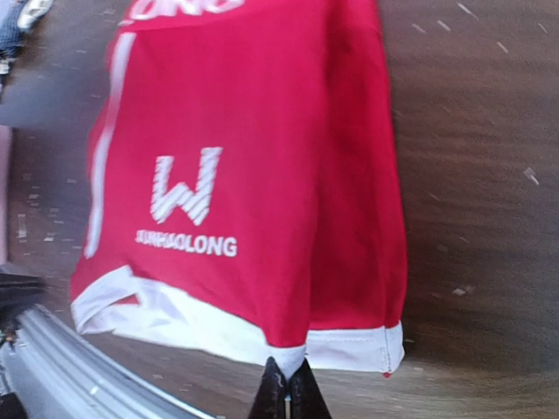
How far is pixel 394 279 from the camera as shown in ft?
0.389

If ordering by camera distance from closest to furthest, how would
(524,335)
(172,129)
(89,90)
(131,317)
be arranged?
(524,335), (172,129), (131,317), (89,90)

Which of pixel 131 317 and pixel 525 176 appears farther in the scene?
pixel 131 317

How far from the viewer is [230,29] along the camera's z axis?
0.458ft

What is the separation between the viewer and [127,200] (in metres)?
0.161

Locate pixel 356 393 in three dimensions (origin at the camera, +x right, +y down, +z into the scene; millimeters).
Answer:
(39, 93, 130)

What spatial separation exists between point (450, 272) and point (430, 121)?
6.5cm

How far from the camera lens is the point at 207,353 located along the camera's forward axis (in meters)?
0.167

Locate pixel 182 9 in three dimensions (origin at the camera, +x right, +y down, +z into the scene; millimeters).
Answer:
(-61, -125, 153)

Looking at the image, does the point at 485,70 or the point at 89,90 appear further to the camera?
the point at 89,90

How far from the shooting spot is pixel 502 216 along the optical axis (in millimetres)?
102

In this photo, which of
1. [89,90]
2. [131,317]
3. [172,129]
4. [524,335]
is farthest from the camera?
[89,90]

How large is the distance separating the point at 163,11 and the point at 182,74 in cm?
5.8

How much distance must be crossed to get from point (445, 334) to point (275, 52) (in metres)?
0.150

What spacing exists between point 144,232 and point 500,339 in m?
0.186

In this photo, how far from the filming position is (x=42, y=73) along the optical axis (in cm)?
27.6

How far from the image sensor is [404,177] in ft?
0.393

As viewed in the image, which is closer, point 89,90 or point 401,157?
point 401,157

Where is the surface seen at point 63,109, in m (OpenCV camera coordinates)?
(-0.220, -0.101, 0.240)

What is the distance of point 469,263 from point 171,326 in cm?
16.2

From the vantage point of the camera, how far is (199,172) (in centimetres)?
13.9

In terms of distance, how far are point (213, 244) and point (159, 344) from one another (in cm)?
10.9

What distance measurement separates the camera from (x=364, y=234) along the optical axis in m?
0.122
